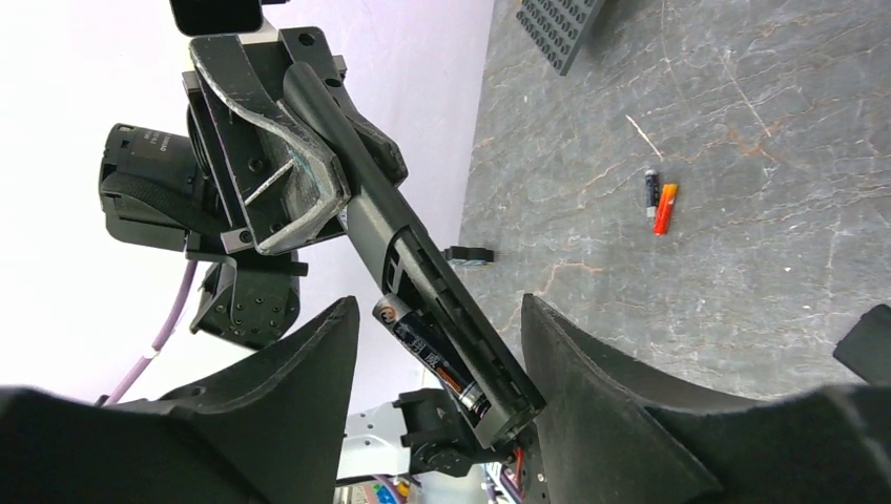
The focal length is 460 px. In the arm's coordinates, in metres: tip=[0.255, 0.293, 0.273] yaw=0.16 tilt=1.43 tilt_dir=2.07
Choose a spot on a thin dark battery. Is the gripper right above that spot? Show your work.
Thin dark battery: pixel (650, 175)
Where the gripper would land: (439, 305)
Error right in the image ≈ -0.118 m (measured in the arm's xy plane; from this camera angle, the point appears right of the landing spot)
Error up in the image ≈ 0.155 m
Image right, in the arm's axes = (cos(yaw), sin(yaw)) = (cos(0.16), sin(0.16)) = (0.987, 0.159)
Image up, in the arm's axes = (-sin(yaw), cos(yaw)) = (-0.159, 0.987)
Move = error right × image right + error up × image up = -0.118 × (0.987, 0.159) + 0.155 × (-0.159, 0.987) = (-0.141, 0.134) m
New position = tip + move = (0.255, 0.293) + (-0.141, 0.134) = (0.114, 0.427) m
Distance to move = √((-0.141)² + 0.134²) = 0.195 m
Lined up (within 0.02 m)? 0.195 ≥ 0.02, so no
